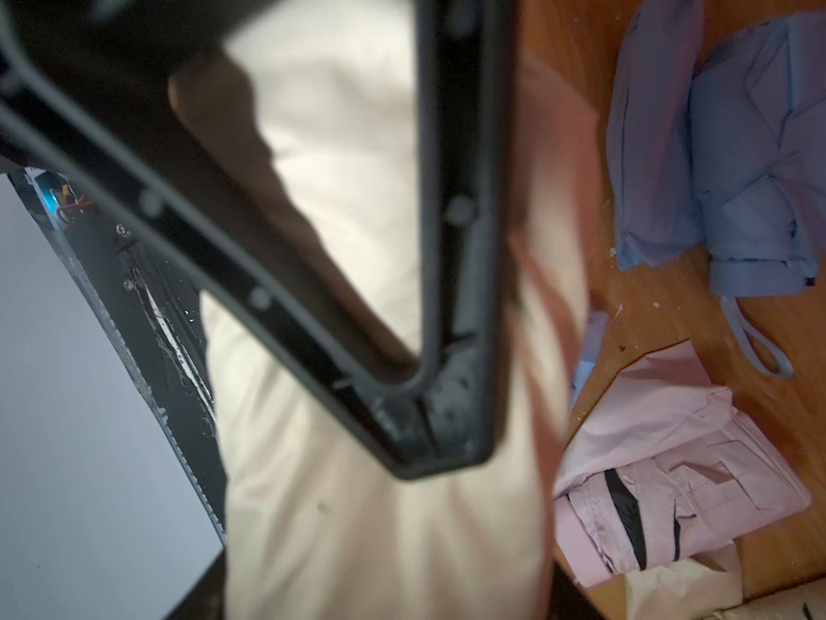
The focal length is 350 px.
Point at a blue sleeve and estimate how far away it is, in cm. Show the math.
Location: (651, 135)
Opposite edges: (606, 135), (686, 135)
Apparent size = 686 − 606 = 80 px
Real size ≈ 5.4 cm
Distance = focal length × real size ÷ apparent size = 350 × 5.4 ÷ 80 = 23.6 cm
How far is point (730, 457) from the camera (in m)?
0.23
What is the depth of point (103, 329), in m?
0.36
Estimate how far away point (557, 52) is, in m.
0.27
